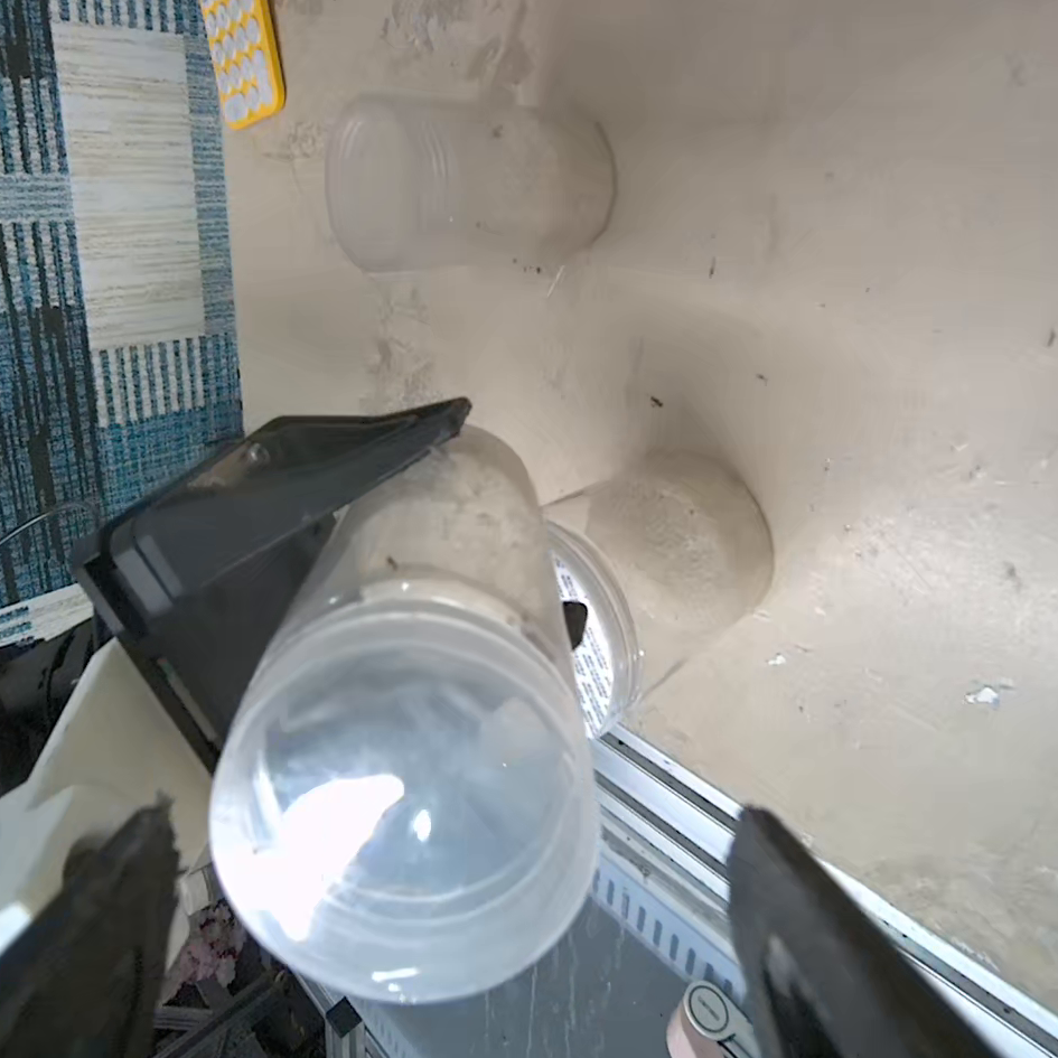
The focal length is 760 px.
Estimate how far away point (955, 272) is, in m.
0.27
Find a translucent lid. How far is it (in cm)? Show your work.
Location: (403, 778)
Edges: (212, 799), (592, 799)
Span in the image = 592 - 212 = 380 px
Physical span ≈ 5.4 cm
Distance = focal length · physical span / span in the image = 760 · 5.4 / 380 = 10.8 cm
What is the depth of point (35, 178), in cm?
62.3
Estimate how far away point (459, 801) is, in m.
0.11
